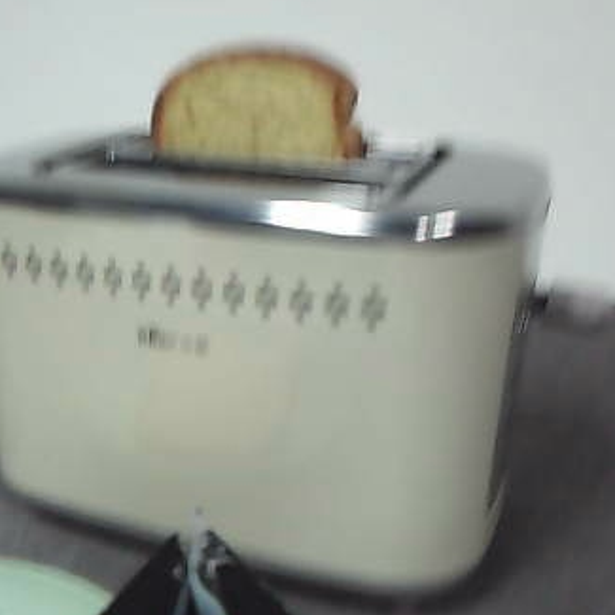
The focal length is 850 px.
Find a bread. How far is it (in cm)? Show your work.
Pixel: (252, 101)
Opposite edges: (156, 104), (354, 104)
Span in the image = 354 - 156 = 198 px
True span ≈ 9.0 cm
Depth = focal length × true span / span in the image = 850 × 9.0 / 198 = 38.6 cm
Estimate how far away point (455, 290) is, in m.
0.296
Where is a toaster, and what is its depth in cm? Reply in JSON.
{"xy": [269, 347], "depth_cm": 32.6}
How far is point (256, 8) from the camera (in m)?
0.695
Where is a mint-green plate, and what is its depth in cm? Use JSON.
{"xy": [48, 602], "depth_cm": 36.8}
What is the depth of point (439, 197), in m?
0.303
